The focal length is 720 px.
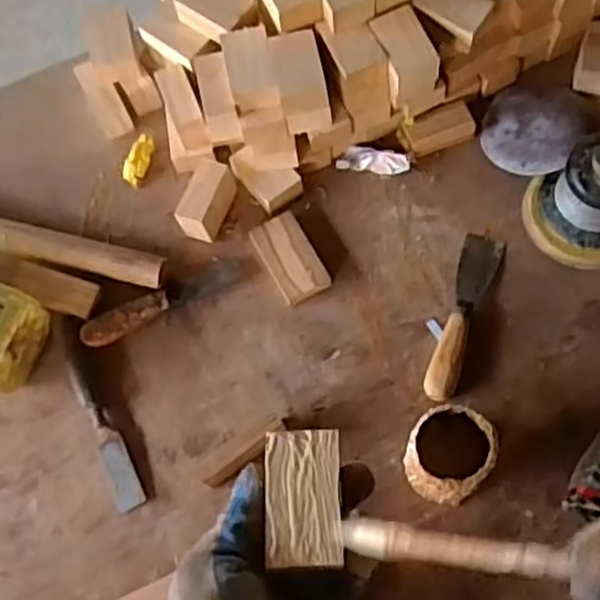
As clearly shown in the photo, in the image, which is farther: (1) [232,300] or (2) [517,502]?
(1) [232,300]

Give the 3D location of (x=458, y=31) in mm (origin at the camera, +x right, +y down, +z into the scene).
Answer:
(140, -234, 645)

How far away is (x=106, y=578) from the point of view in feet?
1.99

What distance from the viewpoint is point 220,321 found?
680mm

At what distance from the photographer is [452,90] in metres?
0.70

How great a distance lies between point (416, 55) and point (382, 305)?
0.22 meters

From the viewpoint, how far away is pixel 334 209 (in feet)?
2.31

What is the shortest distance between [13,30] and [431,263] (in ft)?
4.35

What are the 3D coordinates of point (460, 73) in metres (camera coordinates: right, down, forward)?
(0.153, -0.214, 0.693)

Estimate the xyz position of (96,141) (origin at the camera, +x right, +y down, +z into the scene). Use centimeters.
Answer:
(-19.9, -15.4, 74.4)

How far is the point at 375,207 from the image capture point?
70.2 centimetres

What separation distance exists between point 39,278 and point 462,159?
16.38 inches

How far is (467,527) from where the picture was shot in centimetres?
59.5

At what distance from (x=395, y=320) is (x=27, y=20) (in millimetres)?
1323

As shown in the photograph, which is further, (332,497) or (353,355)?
(353,355)

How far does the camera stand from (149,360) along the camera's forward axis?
2.188ft

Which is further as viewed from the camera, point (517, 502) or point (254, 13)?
point (254, 13)

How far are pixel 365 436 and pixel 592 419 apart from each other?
20.0cm

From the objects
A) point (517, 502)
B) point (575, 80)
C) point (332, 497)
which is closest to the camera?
point (332, 497)

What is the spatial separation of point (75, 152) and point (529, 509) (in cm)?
55.2

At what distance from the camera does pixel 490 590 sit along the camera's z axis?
1.872ft

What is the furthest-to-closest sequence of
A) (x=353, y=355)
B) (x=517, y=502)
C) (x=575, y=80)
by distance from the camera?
(x=575, y=80) > (x=353, y=355) > (x=517, y=502)

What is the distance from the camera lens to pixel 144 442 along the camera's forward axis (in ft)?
2.11
